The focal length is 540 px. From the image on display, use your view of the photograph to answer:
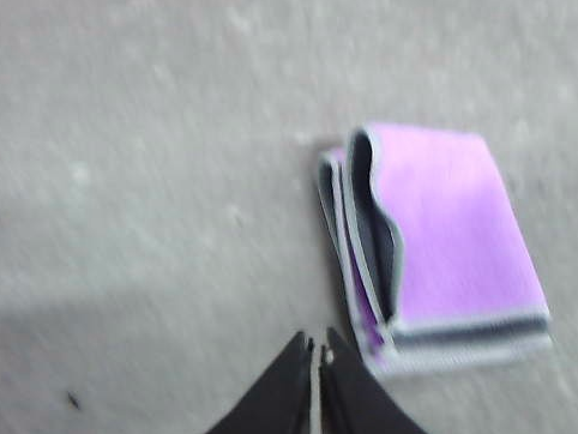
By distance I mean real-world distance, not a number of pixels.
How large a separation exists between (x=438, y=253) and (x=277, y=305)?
97mm

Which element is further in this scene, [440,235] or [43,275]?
[440,235]

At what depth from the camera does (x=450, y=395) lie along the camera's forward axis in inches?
11.23

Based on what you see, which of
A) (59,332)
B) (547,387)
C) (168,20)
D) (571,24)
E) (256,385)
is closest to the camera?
(256,385)

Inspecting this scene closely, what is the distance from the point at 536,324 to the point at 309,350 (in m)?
0.234

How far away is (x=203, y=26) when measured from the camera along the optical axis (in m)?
0.348

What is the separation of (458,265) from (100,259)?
0.626ft

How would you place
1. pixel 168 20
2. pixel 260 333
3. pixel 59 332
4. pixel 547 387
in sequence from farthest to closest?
pixel 168 20, pixel 547 387, pixel 260 333, pixel 59 332

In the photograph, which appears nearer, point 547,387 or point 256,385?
point 256,385

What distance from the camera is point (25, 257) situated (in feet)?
0.838

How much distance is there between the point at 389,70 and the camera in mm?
379

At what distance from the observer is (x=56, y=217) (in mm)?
267

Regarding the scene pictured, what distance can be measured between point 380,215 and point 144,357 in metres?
0.137

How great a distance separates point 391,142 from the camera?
0.313 metres

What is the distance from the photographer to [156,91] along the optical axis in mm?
316

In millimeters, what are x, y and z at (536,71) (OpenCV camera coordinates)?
(198, -116, 429)

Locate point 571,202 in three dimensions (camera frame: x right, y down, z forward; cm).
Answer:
(19.7, -1.0, 37.4)

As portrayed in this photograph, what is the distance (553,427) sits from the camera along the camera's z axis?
0.965 feet

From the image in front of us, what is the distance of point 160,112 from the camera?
1.020ft

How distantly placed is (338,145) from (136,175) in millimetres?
123

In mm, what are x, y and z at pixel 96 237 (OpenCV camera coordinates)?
(-93, 10, 269)

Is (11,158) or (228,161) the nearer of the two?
(11,158)

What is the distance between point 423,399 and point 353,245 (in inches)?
3.45
